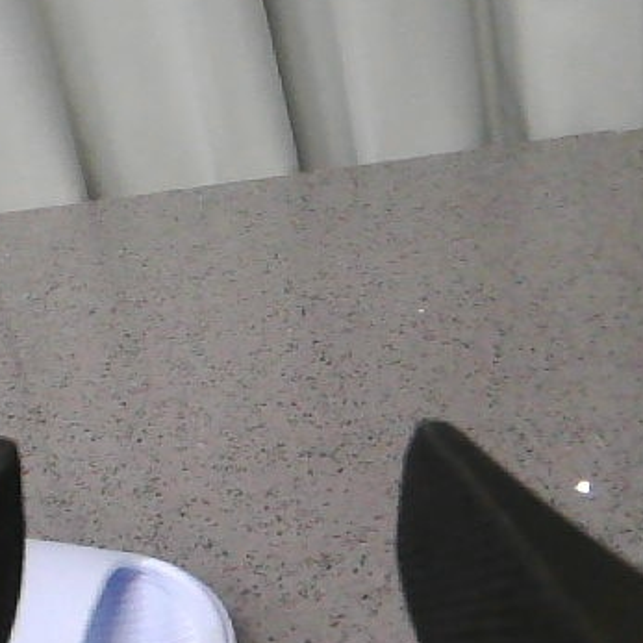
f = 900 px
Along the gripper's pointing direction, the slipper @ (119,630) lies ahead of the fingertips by 6.6 inches.
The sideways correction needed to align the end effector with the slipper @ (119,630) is 1.3 inches to the left.
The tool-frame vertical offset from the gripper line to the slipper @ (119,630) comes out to 7.1 inches down.
